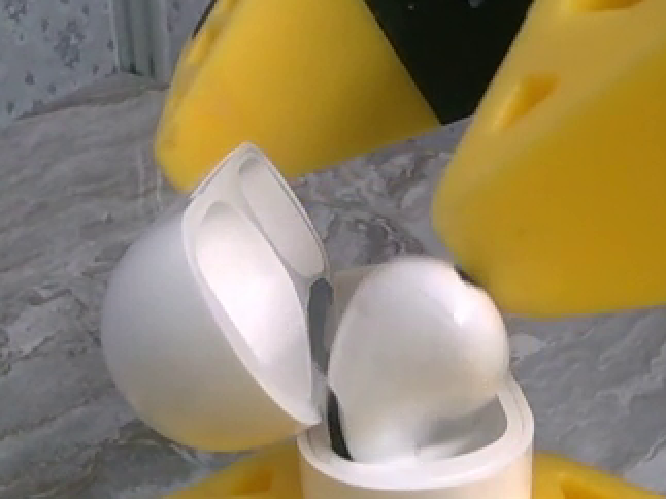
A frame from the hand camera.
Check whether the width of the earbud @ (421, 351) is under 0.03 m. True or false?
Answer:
true
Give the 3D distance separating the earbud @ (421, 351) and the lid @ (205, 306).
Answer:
That's roughly 0.02 m.
